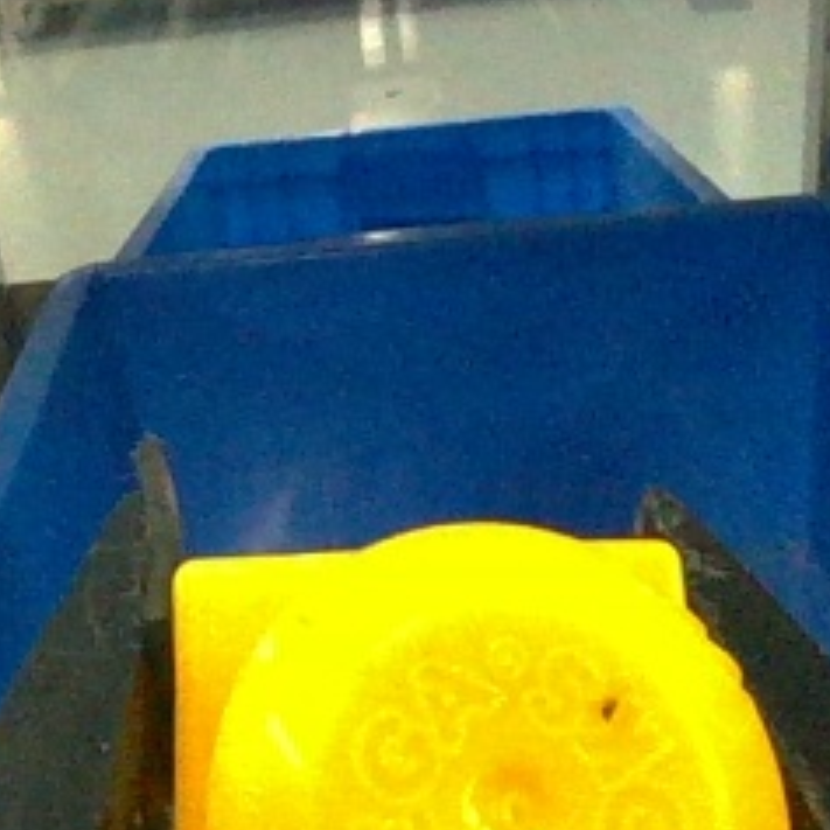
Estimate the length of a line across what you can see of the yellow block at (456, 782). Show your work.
Real span ~ 3.1 cm
Edge pixels: (176, 782), (782, 782)
Span in the image = 782 - 176 = 606 px
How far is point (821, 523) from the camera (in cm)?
62.9
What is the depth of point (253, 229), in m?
1.050
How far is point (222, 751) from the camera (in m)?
0.070
